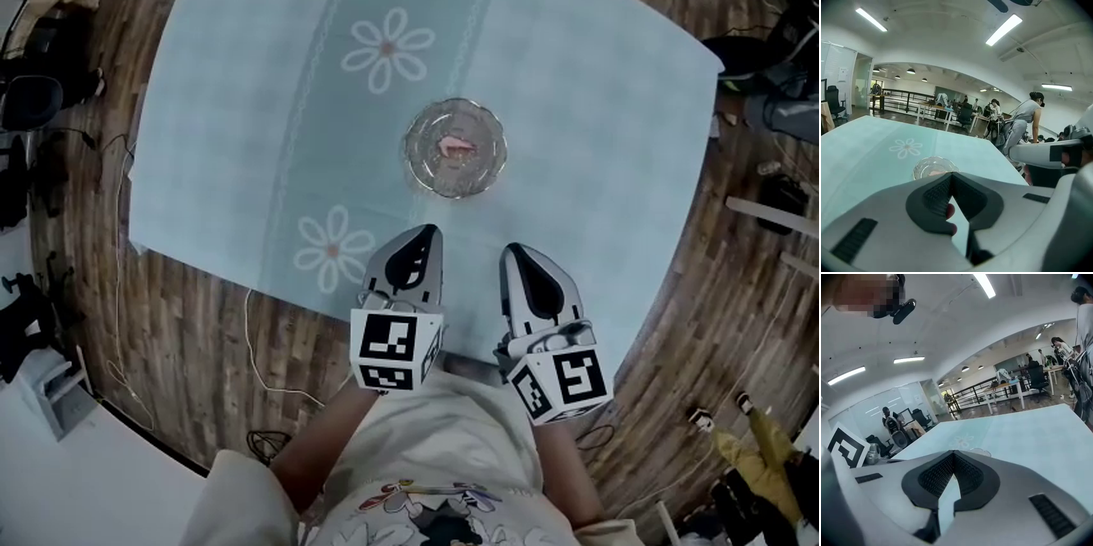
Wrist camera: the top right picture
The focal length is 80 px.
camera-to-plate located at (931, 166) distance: 28.1 centimetres
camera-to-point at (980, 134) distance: 325.0 centimetres
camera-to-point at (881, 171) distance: 19.0 centimetres
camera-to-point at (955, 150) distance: 45.3 centimetres
